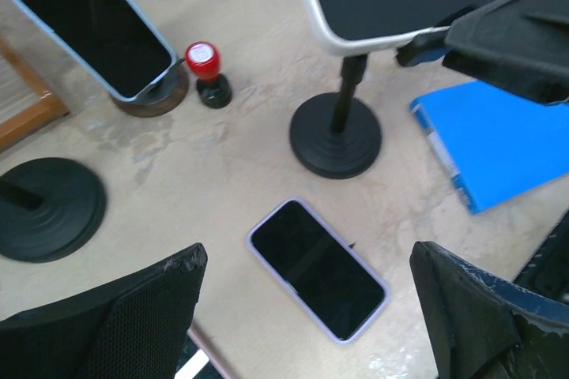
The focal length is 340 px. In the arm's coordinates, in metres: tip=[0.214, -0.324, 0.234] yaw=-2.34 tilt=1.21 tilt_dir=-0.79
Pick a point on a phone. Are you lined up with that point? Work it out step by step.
Phone: pixel (336, 287)
Where the gripper would land, going straight down: (308, 294)
Error right in the image ≈ 0.028 m
Error up in the image ≈ 0.007 m
Image right, in the arm's axes = (cos(yaw), sin(yaw)) = (cos(-2.34), sin(-2.34)) = (-0.696, -0.718)
Image up, in the arm's axes = (-sin(yaw), cos(yaw)) = (0.718, -0.696)
Move = error right * image right + error up * image up = 0.028 * (-0.696, -0.718) + 0.007 * (0.718, -0.696) = (-0.014, -0.025) m
Target = tip + move = (0.214, -0.324) + (-0.014, -0.025) = (0.200, -0.349) m
Length of the move = sqrt((-0.014)^2 + (-0.025)^2) = 0.029 m
Lined up (within 0.02 m)? 0.029 >= 0.02, so no
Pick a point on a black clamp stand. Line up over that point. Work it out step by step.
Black clamp stand: pixel (336, 130)
Where the gripper would land, going straight down: (308, 294)
Error right in the image ≈ 0.026 m
Error up in the image ≈ 0.181 m
Image right, in the arm's axes = (cos(yaw), sin(yaw)) = (cos(-2.34), sin(-2.34)) = (-0.696, -0.718)
Image up, in the arm's axes = (-sin(yaw), cos(yaw)) = (0.718, -0.696)
Move = error right * image right + error up * image up = 0.026 * (-0.696, -0.718) + 0.181 * (0.718, -0.696) = (0.112, -0.145) m
Target = tip + move = (0.214, -0.324) + (0.112, -0.145) = (0.326, -0.469) m
Length of the move = sqrt(0.112^2 + (-0.145)^2) = 0.183 m
Already lined up (within 0.02 m)? 0.183 >= 0.02, so no
